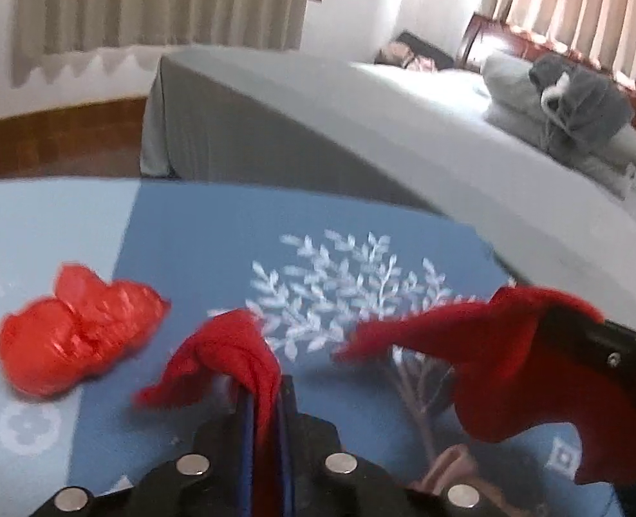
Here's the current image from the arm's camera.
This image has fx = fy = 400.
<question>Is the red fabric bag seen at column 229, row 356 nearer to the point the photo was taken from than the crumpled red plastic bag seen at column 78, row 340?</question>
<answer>Yes.</answer>
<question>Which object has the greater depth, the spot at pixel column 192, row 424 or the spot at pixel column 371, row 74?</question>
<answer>The spot at pixel column 371, row 74.</answer>
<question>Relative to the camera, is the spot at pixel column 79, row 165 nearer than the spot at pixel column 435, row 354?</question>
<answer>No.</answer>
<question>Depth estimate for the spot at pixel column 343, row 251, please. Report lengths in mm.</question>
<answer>304 millimetres.</answer>
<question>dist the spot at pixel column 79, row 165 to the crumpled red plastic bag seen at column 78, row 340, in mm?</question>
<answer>1663 millimetres.</answer>
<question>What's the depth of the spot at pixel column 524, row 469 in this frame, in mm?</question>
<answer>178 millimetres.</answer>
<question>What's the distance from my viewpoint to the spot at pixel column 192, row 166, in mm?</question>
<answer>1265 millimetres.</answer>
